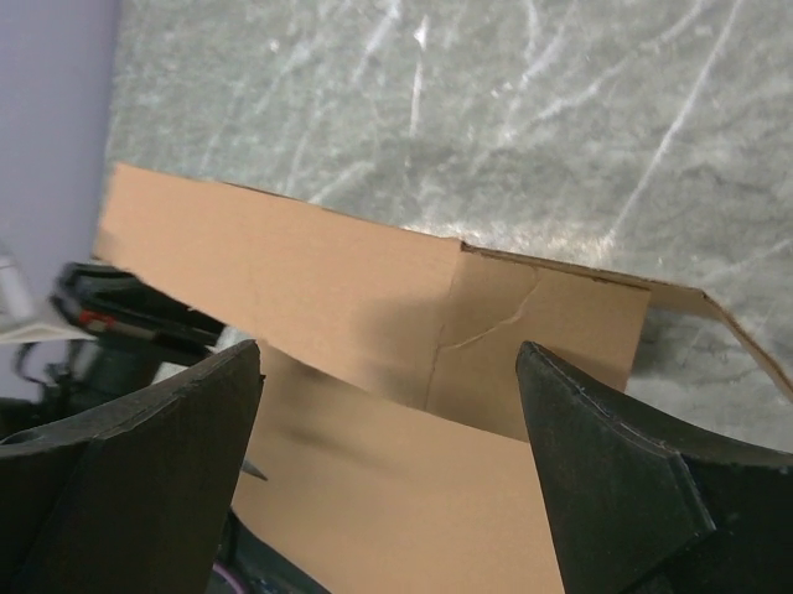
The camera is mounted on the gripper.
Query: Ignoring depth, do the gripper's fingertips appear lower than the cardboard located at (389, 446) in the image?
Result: No.
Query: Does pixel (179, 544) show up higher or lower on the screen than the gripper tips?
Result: In the photo, pixel (179, 544) appears lower than the gripper tips.
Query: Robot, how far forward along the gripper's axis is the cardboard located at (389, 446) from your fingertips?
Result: The cardboard located at (389, 446) is 7.6 centimeters ahead.
